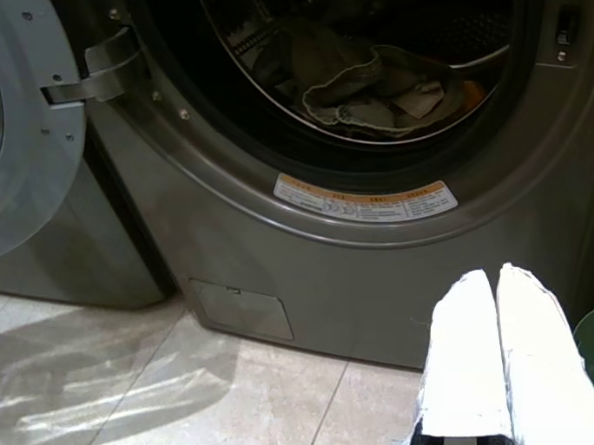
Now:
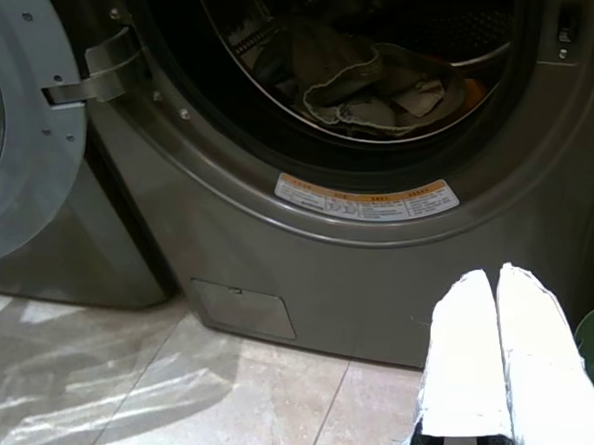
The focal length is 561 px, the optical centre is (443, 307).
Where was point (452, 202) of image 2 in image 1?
[451, 203]
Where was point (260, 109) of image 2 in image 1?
[260, 110]
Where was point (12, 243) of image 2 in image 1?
[10, 242]
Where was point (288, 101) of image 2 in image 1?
[287, 101]
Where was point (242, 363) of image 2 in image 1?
[240, 364]
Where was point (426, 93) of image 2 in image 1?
[425, 94]
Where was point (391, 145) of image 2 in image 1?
[390, 146]
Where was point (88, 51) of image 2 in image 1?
[87, 51]
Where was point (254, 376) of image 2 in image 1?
[251, 376]
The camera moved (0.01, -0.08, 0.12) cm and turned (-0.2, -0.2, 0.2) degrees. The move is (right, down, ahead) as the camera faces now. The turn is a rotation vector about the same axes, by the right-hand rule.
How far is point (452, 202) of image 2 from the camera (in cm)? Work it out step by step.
Same point in image 1: (451, 203)
Lens distortion: small
Corrected for the turn = (451, 203) rotated by (0.2, 0.2, -0.2) degrees = (453, 201)
Shift in x = 453 − 452 = 1 px, too small to triangulate
Depth ≈ 69.0 cm
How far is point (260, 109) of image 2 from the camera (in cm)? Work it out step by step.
Same point in image 1: (260, 110)
Lens distortion: small
Corrected for the turn = (260, 110) rotated by (0.2, 0.2, -0.2) degrees = (261, 109)
Shift in x = 261 − 260 = 1 px, too small to triangulate
Depth ≈ 73.5 cm
